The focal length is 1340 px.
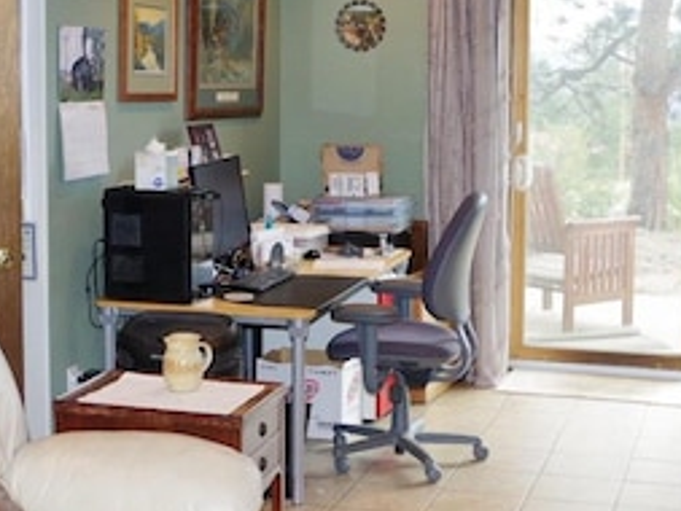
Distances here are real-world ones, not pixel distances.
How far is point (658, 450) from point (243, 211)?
78.3 inches

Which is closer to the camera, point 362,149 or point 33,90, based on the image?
point 33,90

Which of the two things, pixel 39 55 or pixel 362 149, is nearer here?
pixel 39 55

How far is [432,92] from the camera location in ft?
21.3

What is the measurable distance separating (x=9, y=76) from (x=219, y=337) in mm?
1206

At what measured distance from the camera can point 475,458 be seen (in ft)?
17.4

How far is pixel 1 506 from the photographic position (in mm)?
2743

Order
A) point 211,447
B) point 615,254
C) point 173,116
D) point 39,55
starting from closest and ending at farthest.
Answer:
point 211,447 → point 39,55 → point 173,116 → point 615,254

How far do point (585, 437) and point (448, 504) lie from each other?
1.11 meters

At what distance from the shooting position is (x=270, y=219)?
20.0 ft

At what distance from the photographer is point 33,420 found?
5.02 meters

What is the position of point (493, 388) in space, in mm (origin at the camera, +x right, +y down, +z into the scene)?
(742, 642, 6488)

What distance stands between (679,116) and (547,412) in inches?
64.4

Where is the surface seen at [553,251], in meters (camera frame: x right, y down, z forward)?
(1.08, -0.02, 6.80)

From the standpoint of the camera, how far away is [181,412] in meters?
3.32

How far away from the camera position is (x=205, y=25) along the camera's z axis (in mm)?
5919

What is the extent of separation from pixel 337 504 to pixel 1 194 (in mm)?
1585

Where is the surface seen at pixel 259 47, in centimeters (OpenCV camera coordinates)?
(-40, -102, 654)

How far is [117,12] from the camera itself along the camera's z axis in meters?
5.13

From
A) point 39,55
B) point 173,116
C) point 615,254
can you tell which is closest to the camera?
point 39,55

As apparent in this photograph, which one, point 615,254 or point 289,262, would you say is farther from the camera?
point 615,254

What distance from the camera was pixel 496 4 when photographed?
20.9 ft

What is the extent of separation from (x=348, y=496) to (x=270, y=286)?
0.82 metres
